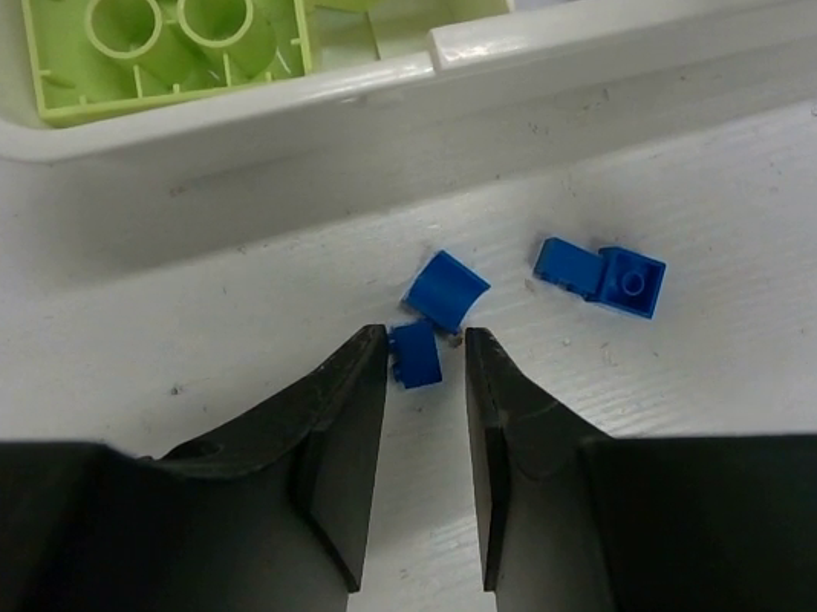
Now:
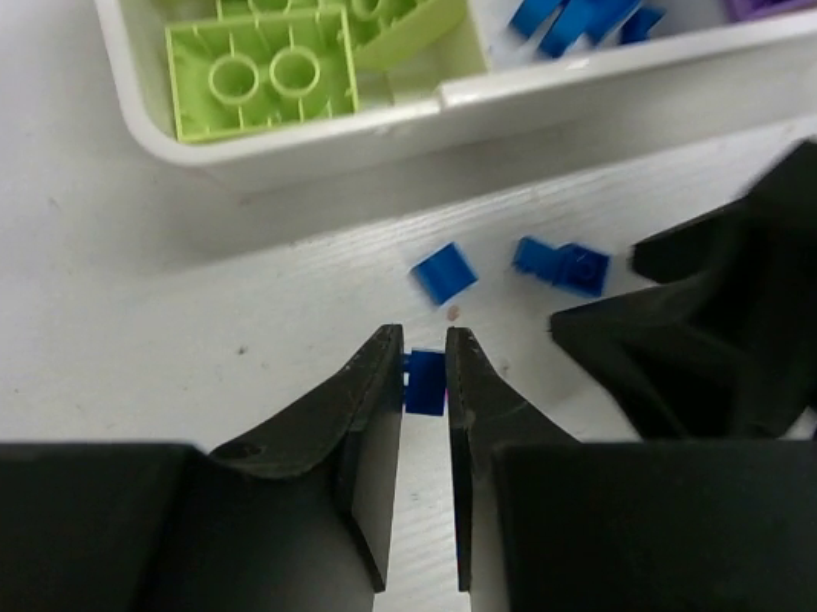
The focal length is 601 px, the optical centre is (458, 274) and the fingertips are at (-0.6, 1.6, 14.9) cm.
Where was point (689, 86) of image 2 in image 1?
[777, 34]
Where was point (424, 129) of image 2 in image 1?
[416, 94]
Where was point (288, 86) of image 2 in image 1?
[208, 32]
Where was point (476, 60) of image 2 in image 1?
out of view
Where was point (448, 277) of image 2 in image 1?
[451, 289]
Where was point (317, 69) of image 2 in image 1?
[249, 7]
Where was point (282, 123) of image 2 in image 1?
[200, 88]
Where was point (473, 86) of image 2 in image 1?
[481, 34]
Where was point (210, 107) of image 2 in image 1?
[93, 63]
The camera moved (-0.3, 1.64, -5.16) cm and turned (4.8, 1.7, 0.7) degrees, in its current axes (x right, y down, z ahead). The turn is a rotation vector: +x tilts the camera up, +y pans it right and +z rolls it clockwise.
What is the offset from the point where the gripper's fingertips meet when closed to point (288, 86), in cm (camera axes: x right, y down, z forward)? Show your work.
Same point in image 1: (208, 32)
Lens distortion: small
With the camera's turn undone = (208, 32) rotated by (-4.8, -1.7, -0.7) degrees = (192, 89)
Shift in x = 192 − 288 = -96 px
Pixels from centre = 192 − 458 = -266 px
Depth = (focal length × move right − pixels from centre × move ahead) ÷ shift = (601 × (-0.3) − (-266) × (-5.16)) ÷ (-96) = (-180.3 − 1372.56) ÷ (-96) = -1552.86 ÷ (-96) = 16.2 cm
Right of the camera = (x − centre x) × depth ÷ focal length = (288 − 458) × 16.2 ÷ 601 = -4.6 cm
Down from the camera = (y − centre y) × depth ÷ focal length = (86 − 274) × 16.2 ÷ 601 = -5.1 cm
From the fingertips = (right, down, depth) − fingertips = (-4.6, -5.1, 16.2) − (-0.6, 1.6, 14.9) = (-4.0, -6.7, 1.3) cm
Would the fingertips close on that exact spot? no
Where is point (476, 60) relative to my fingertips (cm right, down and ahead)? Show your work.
Same point in image 1: out of view, so can't triangulate
Estimated depth ≈ 18.0 cm
Right of the camera = (x − centre x) × depth ÷ focal length = (476 − 458) × 18.0 ÷ 601 = 0.5 cm
Down from the camera = (y − centre y) × depth ÷ focal length = (60 − 274) × 18.0 ÷ 601 = -6.4 cm
From the fingertips = (right, down, depth) − fingertips = (0.5, -6.4, 18.0) − (-0.6, 1.6, 14.9) = (1.1, -8.0, 3.1) cm
Would the fingertips close on that exact spot? no
